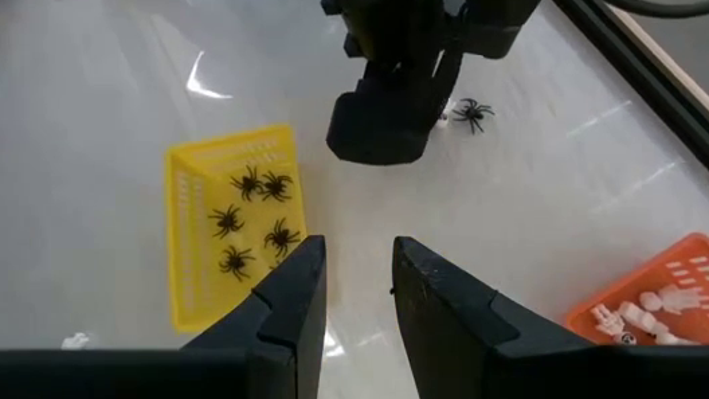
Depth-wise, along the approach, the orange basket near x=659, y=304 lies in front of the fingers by 17.2 cm.
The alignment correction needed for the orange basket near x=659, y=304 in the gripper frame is 23.4 cm right and 13.6 cm down.
